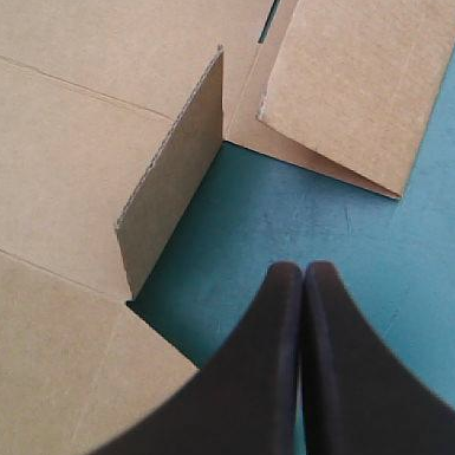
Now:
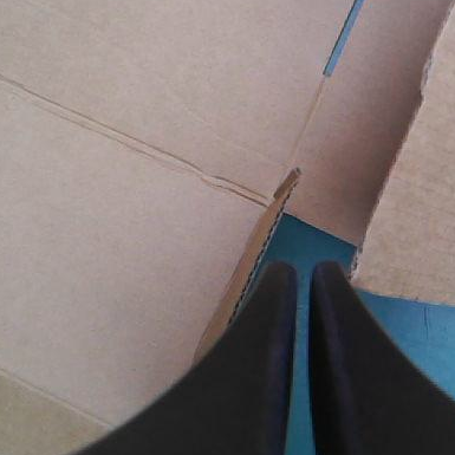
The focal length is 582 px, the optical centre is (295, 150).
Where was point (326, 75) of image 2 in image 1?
[260, 42]
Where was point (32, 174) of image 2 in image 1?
[40, 130]
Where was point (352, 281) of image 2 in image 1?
[261, 116]
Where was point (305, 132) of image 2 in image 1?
[246, 84]
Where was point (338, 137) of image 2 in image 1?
hidden
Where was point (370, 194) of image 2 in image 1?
hidden
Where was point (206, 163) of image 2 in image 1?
[172, 112]
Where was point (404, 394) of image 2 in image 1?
on the gripper
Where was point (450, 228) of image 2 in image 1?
[336, 100]
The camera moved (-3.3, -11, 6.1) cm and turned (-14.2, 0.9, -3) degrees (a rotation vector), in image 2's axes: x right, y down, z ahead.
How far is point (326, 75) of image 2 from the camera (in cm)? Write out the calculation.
Same point in image 1: (260, 42)
Lens distortion: small
Corrected for the turn = (260, 42) rotated by (14.2, -0.9, 3) degrees = (258, -120)
Disparity in y = -120 - 75 = -195 px
Pixels from centre = -120 - 150 = -270 px
Depth = (focal length * move down - pixels from centre * move ahead) / disparity = (582 * (-11) - (-270) * 6.1) / (-195) = (-6402 - (-1647)) / (-195) = -4755 / (-195) = 24.4 cm
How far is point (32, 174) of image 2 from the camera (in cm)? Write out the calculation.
Same point in image 1: (40, 130)
Lens distortion: small
Corrected for the turn = (40, 130) rotated by (14.2, -0.9, 3) degrees = (23, -34)
Disparity in y = -34 - 174 = -208 px
Pixels from centre = -34 - 150 = -184 px
Depth = (focal length * move down - pixels from centre * move ahead) / disparity = (582 * (-11) - (-184) * 6.1) / (-208) = (-6402 - (-1122.4)) / (-208) = -5279.6 / (-208) = 25.4 cm
